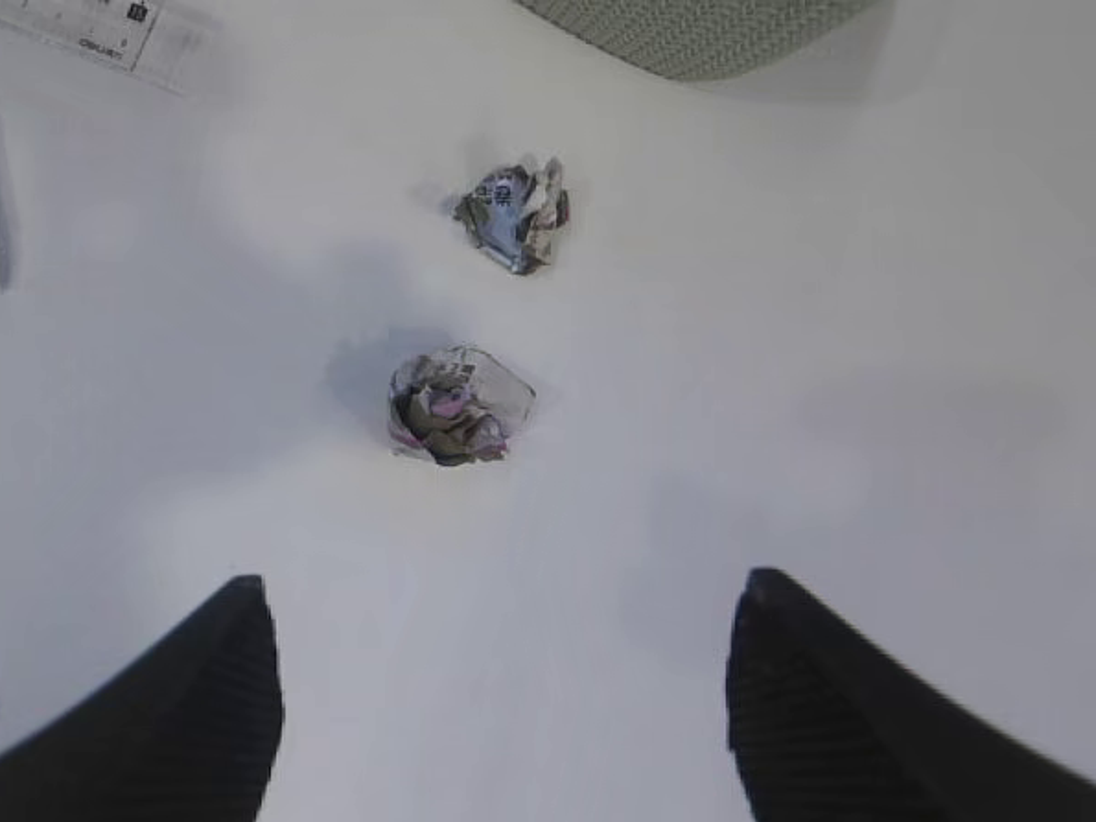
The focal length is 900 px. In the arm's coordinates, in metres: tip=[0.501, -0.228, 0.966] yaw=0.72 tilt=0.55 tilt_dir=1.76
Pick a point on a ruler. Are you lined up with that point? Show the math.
Ruler: at (148, 37)
Where the gripper would land: (326, 509)
Gap right in the image ≈ -0.055 m
Gap up in the image ≈ 0.154 m
Image right, in the arm's axes = (cos(yaw), sin(yaw)) = (cos(0.72), sin(0.72)) = (0.752, 0.659)
Image up, in the arm's axes = (-sin(yaw), cos(yaw)) = (-0.659, 0.752)
Move = gap right × image right + gap up × image up = -0.055 × (0.752, 0.659) + 0.154 × (-0.659, 0.752) = (-0.143, 0.080) m
Target = tip + move = (0.501, -0.228) + (-0.143, 0.080) = (0.358, -0.148) m
Distance to move = √((-0.143)² + 0.080²) = 0.164 m
Lined up (within 0.02 m)? 0.164 ≥ 0.02, so no
